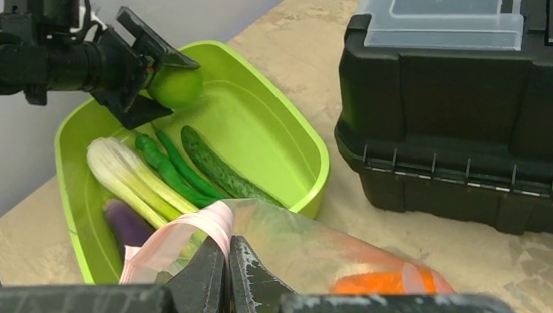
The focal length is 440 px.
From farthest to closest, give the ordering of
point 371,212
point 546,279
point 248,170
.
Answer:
point 248,170 → point 371,212 → point 546,279

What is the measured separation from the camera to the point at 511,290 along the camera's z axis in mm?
403

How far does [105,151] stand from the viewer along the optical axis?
583 millimetres

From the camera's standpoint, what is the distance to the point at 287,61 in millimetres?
683

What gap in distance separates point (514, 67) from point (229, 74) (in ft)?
1.316

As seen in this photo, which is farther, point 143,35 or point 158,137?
point 158,137

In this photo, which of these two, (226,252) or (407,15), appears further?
(407,15)

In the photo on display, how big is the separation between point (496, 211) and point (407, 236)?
87 mm

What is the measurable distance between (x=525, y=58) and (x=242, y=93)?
0.390 m

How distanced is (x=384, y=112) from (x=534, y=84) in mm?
103

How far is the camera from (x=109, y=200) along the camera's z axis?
1.803 ft

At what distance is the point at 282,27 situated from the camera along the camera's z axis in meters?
0.747

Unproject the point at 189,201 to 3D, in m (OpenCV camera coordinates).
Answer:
(-0.107, 0.054, 0.525)

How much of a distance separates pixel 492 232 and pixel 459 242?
0.032 m

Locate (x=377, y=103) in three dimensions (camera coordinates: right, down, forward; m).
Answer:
(0.079, -0.042, 0.353)

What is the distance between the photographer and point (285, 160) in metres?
0.549

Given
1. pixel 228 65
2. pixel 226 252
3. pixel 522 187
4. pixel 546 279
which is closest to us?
pixel 226 252

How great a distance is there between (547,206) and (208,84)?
454 mm

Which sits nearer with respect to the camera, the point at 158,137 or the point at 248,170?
the point at 248,170

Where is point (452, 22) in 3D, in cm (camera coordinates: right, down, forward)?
(12.8, -9.8, 32.6)

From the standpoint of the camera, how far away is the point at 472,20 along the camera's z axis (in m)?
0.324

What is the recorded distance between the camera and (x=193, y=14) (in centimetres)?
71.1

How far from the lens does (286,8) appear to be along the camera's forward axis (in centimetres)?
78.1
